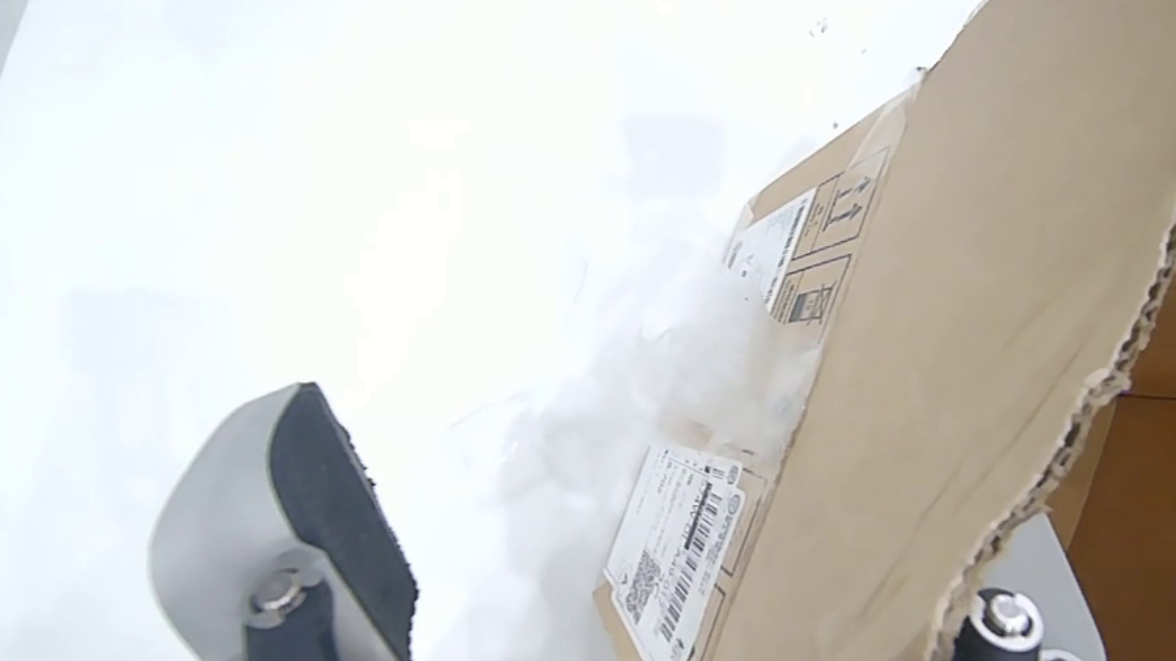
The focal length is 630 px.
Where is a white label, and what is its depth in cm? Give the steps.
Position in the image: (688, 499)
Edge pixels: (635, 643), (705, 454)
Size in pixels = sqrt((705 - 635)^2 + (643 - 454)^2) = 202 px
True size ≈ 8.2 cm
Depth = focal length * true size / size in pixels = 630 * 8.2 / 202 = 25.6 cm
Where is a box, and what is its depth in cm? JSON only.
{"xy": [1166, 384], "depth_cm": 35.8}
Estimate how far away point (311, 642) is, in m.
0.076
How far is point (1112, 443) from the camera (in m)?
0.411
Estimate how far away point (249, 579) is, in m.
0.083
